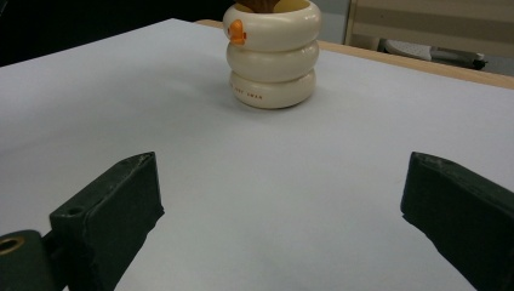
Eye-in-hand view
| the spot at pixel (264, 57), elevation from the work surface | 6.2 cm |
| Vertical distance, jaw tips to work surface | 8.3 cm |
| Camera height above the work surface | 16.0 cm |
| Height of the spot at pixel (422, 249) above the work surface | 0.0 cm |
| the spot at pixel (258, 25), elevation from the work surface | 9.2 cm |
